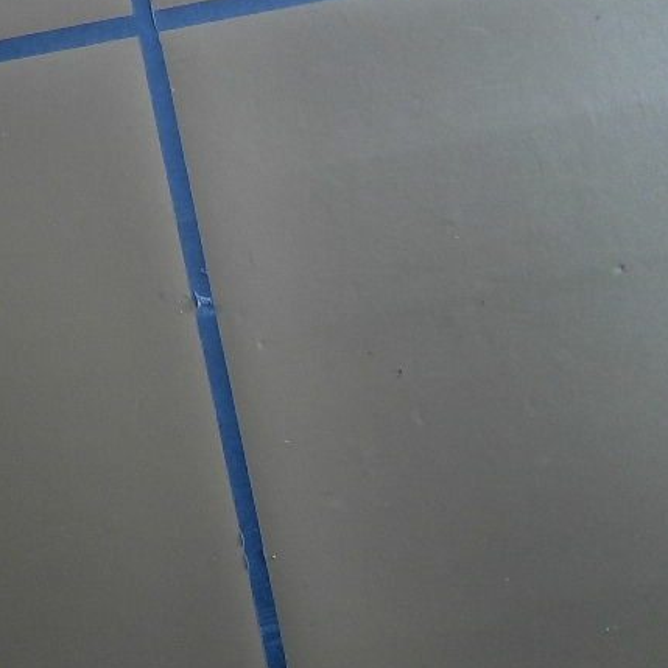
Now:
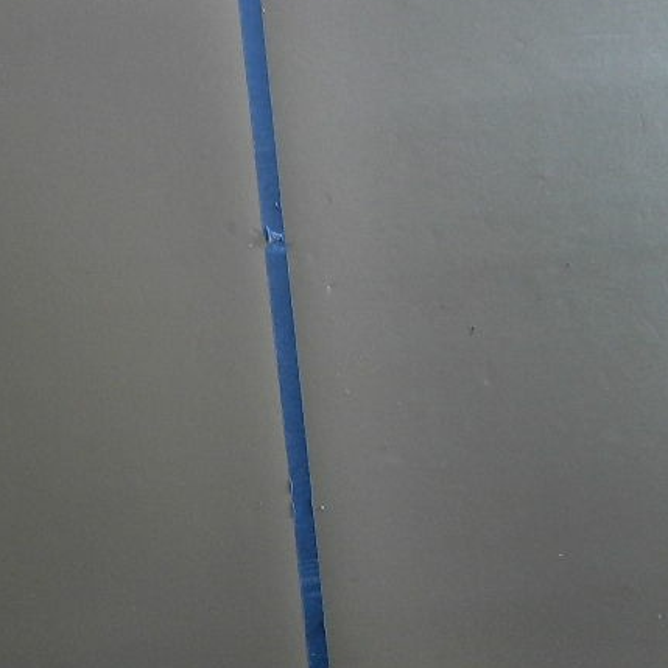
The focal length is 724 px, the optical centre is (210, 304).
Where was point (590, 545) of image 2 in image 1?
[534, 568]
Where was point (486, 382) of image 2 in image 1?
[418, 421]
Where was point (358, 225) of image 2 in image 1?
[282, 282]
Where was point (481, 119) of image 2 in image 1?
[388, 173]
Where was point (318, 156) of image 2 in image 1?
[237, 221]
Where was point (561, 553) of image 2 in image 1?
[507, 578]
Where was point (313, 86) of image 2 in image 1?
[226, 156]
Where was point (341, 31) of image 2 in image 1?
[248, 103]
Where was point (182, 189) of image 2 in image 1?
[111, 263]
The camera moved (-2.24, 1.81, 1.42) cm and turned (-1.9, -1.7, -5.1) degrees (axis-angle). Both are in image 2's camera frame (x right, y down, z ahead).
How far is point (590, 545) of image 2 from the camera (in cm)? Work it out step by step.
Match in image 1: (534, 568)
Lens distortion: small
Corrected for the turn = (534, 568) rotated by (1.9, 1.7, 5.1) degrees = (532, 573)
Parallax in x = 532 - 590 = -58 px
Pixels from centre = 532 - 210 = 322 px
Depth = (focal length × move right - pixels from centre × move ahead) / parallax = (724 × (-2.24) - 322 × 1.42) / (-58) = (-1621.76 - 457.24) / (-58) = -2079 / (-58) = 35.8 cm
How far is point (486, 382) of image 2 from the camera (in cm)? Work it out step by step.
Match in image 1: (418, 421)
Lens distortion: small
Corrected for the turn = (418, 421) rotated by (1.9, 1.7, 5.1) degrees = (430, 416)
Parallax in x = 430 - 486 = -56 px
Pixels from centre = 430 - 210 = 220 px
Depth = (focal length × move right - pixels from centre × move ahead) / parallax = (724 × (-2.24) - 220 × 1.42) / (-56) = (-1621.76 - 312.4) / (-56) = -1934.16 / (-56) = 34.5 cm
